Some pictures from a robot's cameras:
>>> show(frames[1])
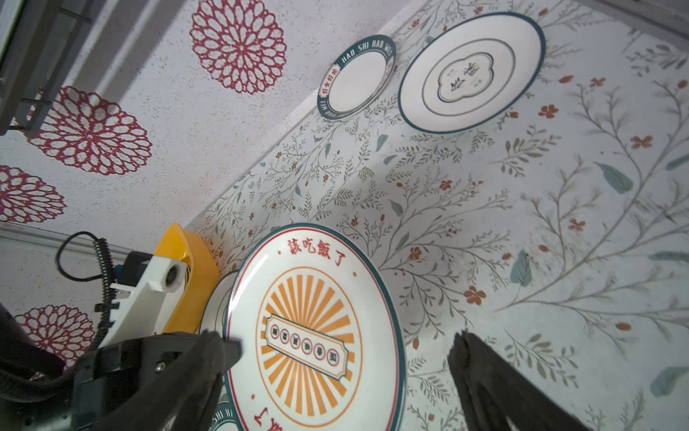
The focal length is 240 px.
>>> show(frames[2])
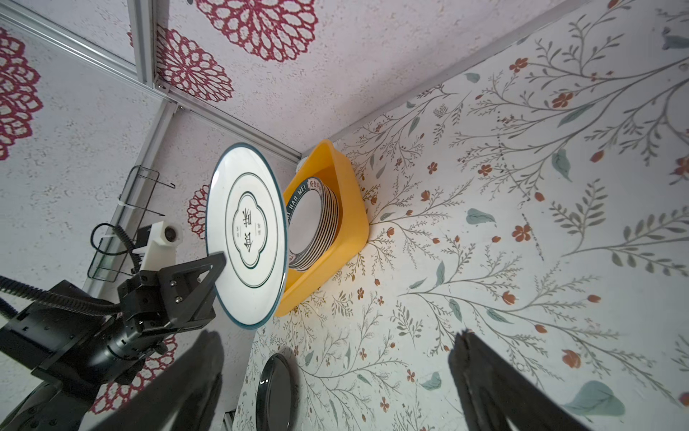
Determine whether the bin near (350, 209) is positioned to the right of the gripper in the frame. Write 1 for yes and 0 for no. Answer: 1
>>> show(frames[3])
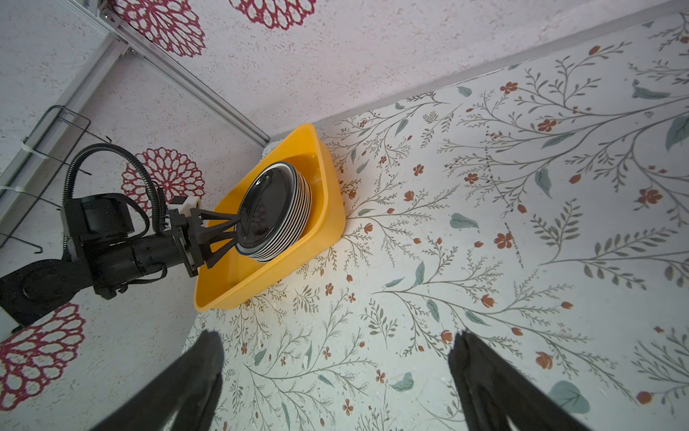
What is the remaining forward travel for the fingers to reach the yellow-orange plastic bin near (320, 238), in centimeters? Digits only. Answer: 23.3
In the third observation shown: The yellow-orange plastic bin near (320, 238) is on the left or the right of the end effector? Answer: left
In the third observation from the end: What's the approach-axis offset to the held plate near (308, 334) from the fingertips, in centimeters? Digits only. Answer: 7.0
